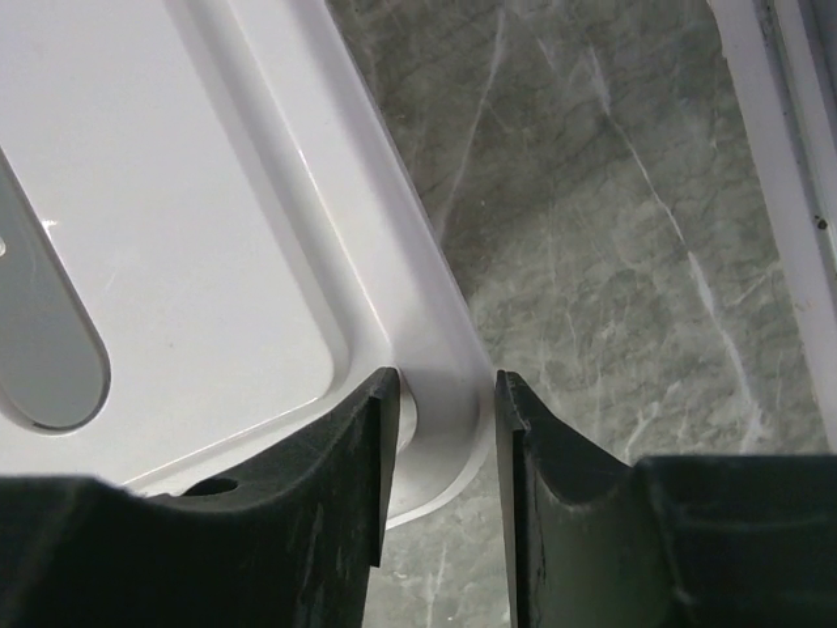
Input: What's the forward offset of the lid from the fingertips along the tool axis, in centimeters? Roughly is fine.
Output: 3 centimetres
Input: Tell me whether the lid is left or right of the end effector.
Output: left
